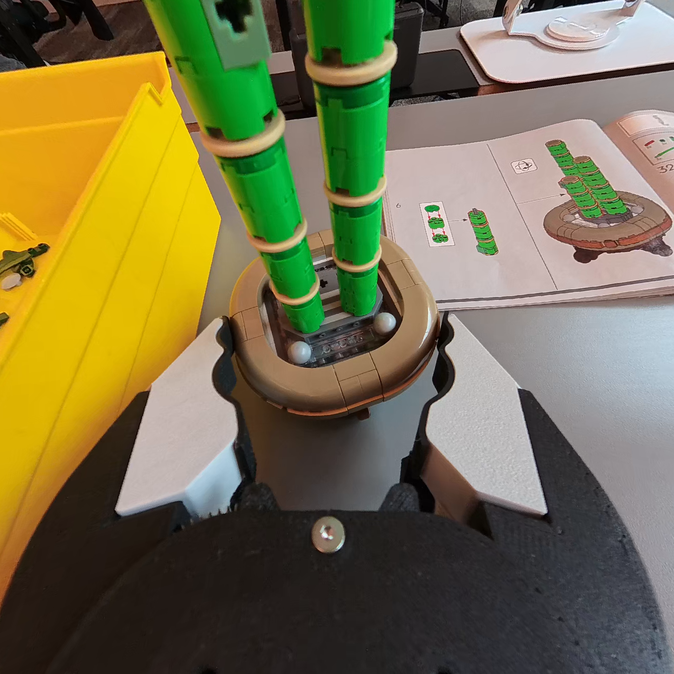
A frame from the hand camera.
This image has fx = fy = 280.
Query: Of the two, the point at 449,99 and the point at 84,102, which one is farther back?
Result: the point at 449,99
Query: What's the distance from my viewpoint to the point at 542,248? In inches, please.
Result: approx. 7.7 inches
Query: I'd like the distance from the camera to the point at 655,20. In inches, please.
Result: approx. 12.9 inches
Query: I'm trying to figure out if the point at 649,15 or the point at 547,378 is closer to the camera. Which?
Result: the point at 547,378
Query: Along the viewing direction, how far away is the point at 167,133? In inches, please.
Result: approx. 6.2 inches
